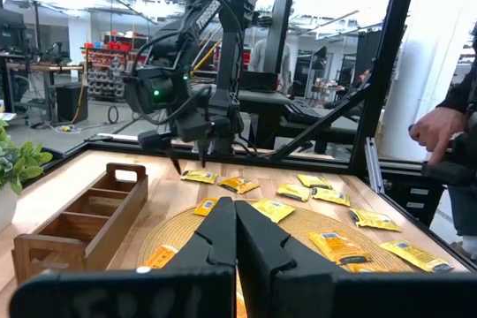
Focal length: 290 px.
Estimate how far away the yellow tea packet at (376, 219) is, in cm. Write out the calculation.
Actual span ~ 7.8 cm
Opposite edges: (351, 216), (393, 222)
Span in pixels = sqrt((393 - 351)**2 + (222 - 216)**2) = 42 px
Distance = focal length * actual span / span in pixels = 290 * 7.8 / 42 = 53.9 cm
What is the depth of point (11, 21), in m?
3.207
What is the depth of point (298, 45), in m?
4.138
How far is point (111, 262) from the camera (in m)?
0.386
